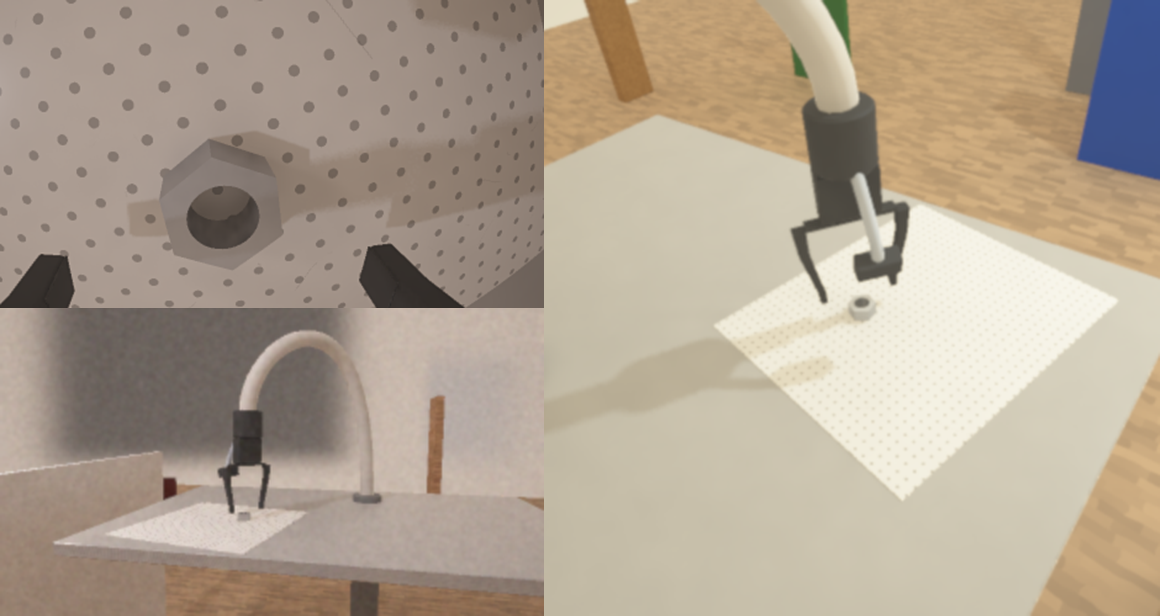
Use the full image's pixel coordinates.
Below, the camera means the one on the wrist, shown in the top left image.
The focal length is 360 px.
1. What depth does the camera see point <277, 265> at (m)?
around 0.129 m
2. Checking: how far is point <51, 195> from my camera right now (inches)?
around 4.0 in
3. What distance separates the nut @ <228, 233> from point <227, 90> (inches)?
around 1.7 in
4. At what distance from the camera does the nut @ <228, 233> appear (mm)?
around 109 mm
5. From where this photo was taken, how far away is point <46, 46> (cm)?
around 8.7 cm
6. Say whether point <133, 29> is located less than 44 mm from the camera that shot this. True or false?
false
